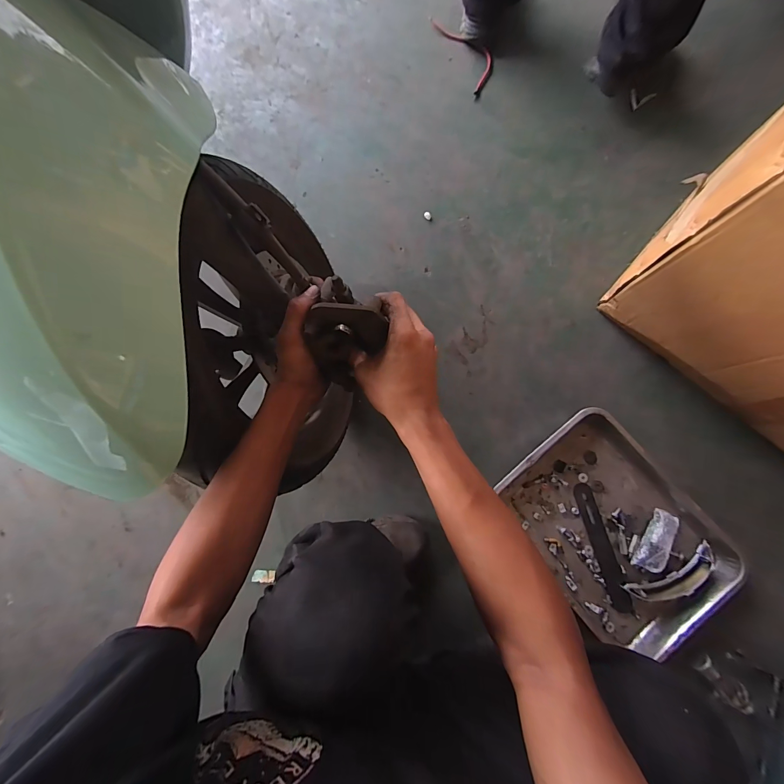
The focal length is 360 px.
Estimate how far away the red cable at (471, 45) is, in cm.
86.2
